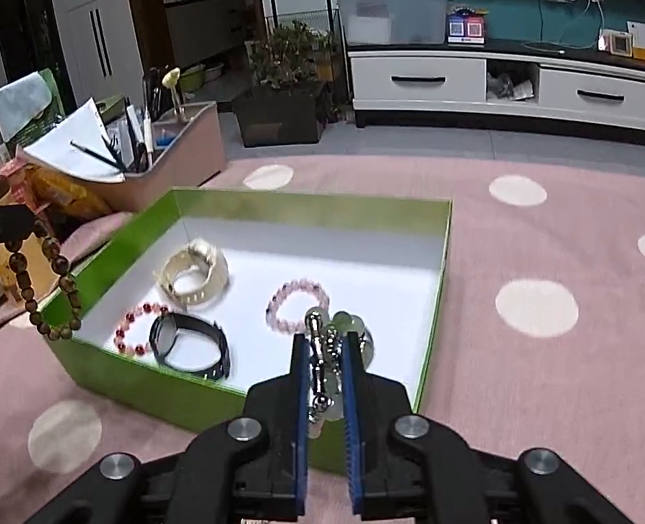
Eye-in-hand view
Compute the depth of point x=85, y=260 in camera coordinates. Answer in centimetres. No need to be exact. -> 45 cm
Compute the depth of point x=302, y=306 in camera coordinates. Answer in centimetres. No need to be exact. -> 36 cm
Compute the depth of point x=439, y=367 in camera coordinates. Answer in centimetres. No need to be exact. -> 29 cm
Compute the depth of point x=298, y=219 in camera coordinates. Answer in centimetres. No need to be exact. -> 38 cm
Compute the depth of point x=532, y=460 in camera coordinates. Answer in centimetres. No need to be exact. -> 6 cm
